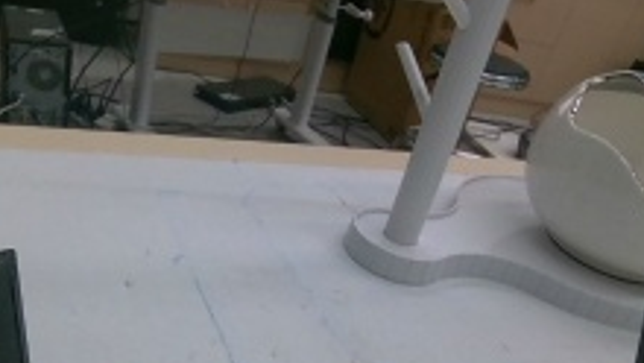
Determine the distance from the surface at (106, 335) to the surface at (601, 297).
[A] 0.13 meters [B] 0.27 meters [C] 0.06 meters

B

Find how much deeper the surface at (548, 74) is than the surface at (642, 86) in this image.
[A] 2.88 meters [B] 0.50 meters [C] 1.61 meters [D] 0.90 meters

A

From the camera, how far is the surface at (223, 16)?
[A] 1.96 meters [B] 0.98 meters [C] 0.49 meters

A

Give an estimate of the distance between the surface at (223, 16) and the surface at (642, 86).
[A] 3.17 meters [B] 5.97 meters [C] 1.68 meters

C

